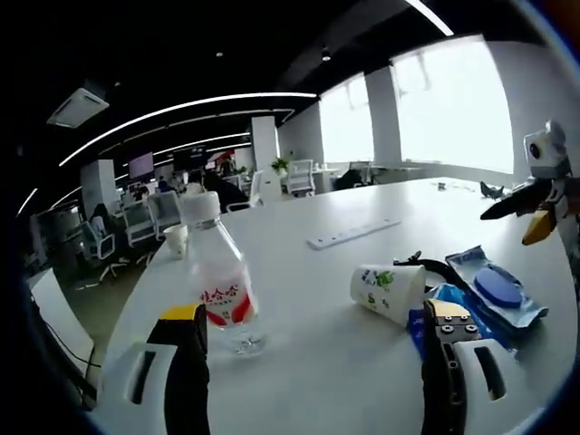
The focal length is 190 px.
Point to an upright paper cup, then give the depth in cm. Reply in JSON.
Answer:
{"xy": [175, 238], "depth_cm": 40.2}

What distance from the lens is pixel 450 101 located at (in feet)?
5.006

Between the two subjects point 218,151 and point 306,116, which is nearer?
point 306,116

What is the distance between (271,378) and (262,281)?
18.9cm

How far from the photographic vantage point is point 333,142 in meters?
4.072

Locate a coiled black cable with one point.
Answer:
(437, 268)

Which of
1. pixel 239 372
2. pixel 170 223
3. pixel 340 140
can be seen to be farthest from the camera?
pixel 340 140

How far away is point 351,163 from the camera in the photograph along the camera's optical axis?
2947 mm

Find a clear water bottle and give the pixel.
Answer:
[217,290]

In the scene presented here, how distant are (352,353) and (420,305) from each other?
0.102 meters

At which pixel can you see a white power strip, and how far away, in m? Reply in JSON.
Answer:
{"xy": [353, 233], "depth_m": 0.483}

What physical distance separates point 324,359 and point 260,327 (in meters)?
0.094

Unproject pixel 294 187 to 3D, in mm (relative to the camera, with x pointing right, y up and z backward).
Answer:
(-236, 615, -3220)

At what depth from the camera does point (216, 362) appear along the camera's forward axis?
15.5 centimetres

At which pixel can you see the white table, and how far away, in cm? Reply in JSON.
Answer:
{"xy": [308, 299], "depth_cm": 26.4}

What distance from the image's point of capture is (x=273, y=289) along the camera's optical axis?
0.294 meters

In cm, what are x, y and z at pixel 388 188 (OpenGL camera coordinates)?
(48.3, 21.5, -108.7)

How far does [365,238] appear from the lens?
445mm

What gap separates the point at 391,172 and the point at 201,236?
273.2cm

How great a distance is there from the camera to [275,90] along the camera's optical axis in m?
3.674

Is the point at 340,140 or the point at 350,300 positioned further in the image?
the point at 340,140

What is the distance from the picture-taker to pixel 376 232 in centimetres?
47.4
